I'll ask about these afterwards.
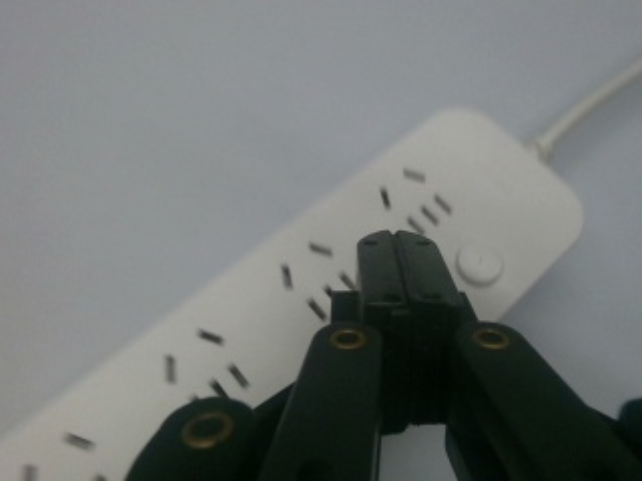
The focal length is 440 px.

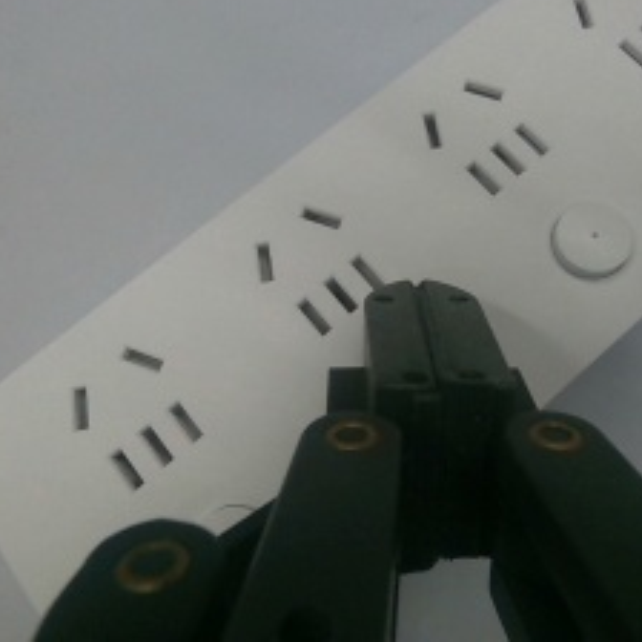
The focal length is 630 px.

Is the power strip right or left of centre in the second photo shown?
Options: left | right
right
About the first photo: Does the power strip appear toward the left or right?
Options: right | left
right
